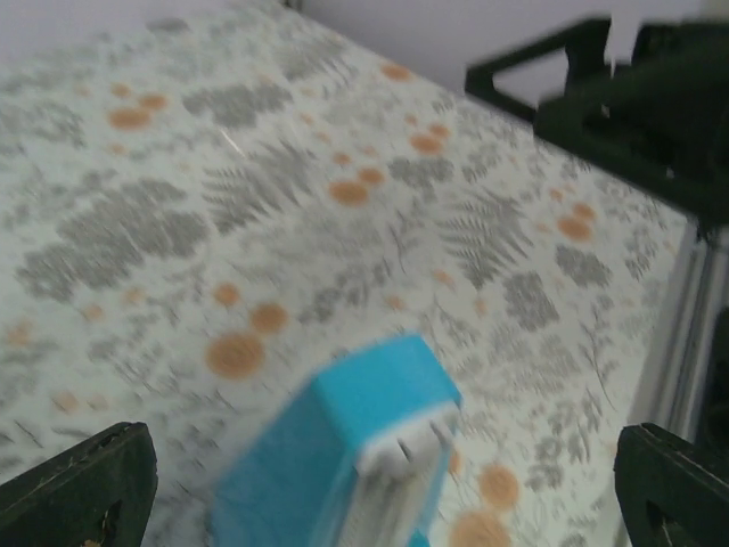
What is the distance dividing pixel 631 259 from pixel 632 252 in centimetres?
1.3

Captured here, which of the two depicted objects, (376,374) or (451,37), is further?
(451,37)

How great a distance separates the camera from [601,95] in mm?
162

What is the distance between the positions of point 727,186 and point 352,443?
0.151 metres

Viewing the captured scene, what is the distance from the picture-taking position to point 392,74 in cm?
69.4

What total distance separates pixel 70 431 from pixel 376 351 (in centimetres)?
25.1

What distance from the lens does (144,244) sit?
404 mm

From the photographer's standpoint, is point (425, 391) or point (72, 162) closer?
point (425, 391)

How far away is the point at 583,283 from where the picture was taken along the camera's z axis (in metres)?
0.480

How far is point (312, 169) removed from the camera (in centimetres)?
51.3

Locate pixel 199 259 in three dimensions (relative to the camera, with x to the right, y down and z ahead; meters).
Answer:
(-0.134, -0.012, 0.405)

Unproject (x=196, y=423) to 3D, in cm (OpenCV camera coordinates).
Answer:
(-10.7, 9.6, 31.7)

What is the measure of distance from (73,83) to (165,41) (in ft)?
0.481

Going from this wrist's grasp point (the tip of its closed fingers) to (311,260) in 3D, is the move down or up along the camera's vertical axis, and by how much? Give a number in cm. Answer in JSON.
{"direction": "up", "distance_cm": 4.6}

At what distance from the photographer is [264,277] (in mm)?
406

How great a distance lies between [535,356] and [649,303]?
162 millimetres

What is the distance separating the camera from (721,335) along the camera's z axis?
0.458 m

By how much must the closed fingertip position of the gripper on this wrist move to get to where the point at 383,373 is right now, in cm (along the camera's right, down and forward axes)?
(0.1, -0.7, 4.2)

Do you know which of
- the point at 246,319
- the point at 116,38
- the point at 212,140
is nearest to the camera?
the point at 246,319

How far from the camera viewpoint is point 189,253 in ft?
1.335

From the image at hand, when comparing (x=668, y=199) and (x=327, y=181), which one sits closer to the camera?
(x=668, y=199)

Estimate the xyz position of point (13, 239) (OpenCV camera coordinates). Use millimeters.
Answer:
(-270, -26, 381)

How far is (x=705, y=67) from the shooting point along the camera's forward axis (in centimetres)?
15.2

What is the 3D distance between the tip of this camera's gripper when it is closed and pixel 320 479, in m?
0.058

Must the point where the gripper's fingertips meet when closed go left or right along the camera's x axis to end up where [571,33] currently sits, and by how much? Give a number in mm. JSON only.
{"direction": "right", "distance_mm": 100}

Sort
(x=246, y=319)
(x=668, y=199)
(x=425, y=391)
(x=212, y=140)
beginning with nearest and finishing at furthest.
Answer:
(x=425, y=391), (x=668, y=199), (x=246, y=319), (x=212, y=140)
